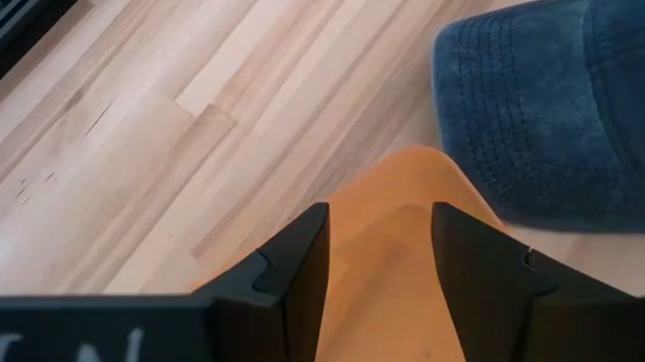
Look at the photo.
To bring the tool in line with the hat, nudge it right.
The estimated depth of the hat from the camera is 0.183 m.
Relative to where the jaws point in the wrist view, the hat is 0.029 m up.
